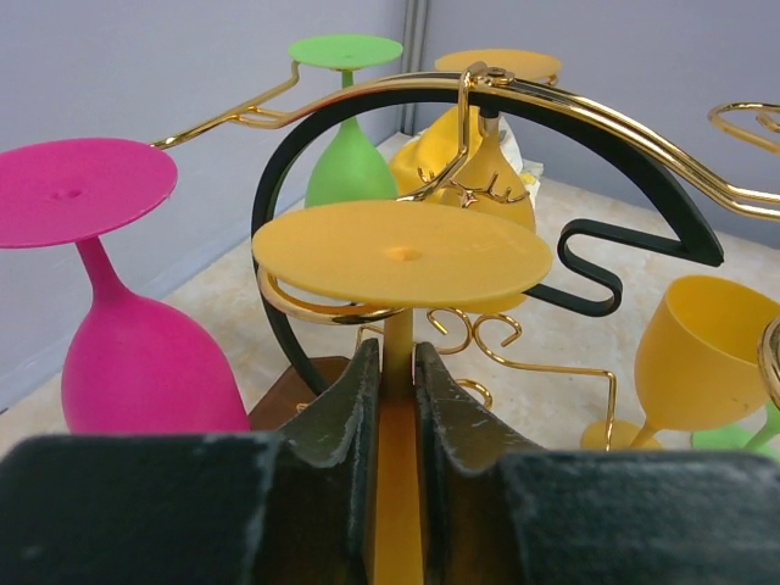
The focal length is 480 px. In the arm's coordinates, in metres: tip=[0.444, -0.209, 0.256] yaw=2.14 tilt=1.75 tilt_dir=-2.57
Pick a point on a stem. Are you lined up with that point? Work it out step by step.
Stem: pixel (106, 285)
Going straight down, the gripper lands at: (399, 354)
Error right in the image ≈ -0.121 m
Error up in the image ≈ 0.048 m
Image right, in the arm's axes = (cos(yaw), sin(yaw)) = (cos(2.14), sin(2.14)) = (-0.539, 0.842)
Image up, in the arm's axes = (-sin(yaw), cos(yaw)) = (-0.842, -0.539)
Move = error right × image right + error up × image up = -0.121 × (-0.539, 0.842) + 0.048 × (-0.842, -0.539) = (0.025, -0.128) m
Goal = tip + move = (0.444, -0.209) + (0.025, -0.128) = (0.469, -0.337) m
Distance to move = √(0.025² + (-0.128)²) = 0.130 m
Lined up (within 0.02 m)? 0.130 ≥ 0.02, so no
